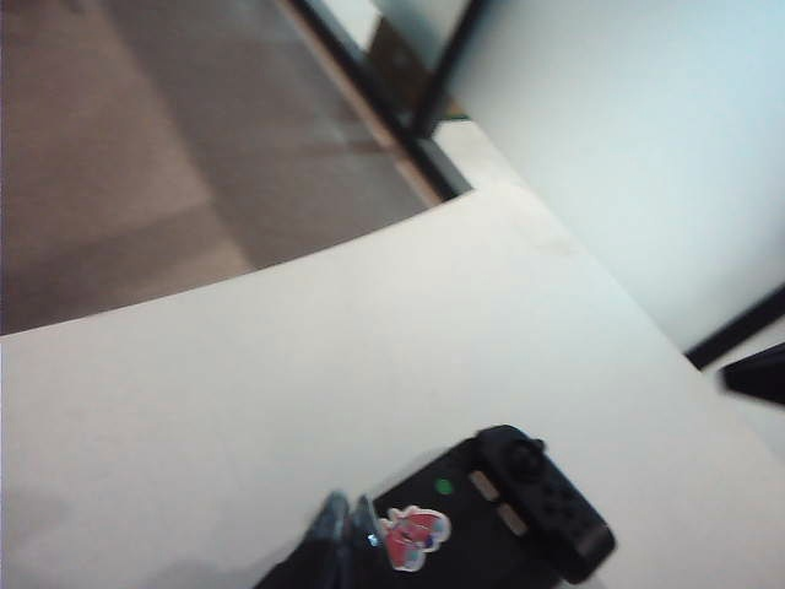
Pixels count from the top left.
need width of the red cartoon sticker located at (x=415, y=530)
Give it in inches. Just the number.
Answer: 1.6
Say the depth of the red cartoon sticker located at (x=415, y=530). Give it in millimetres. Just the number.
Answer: 324
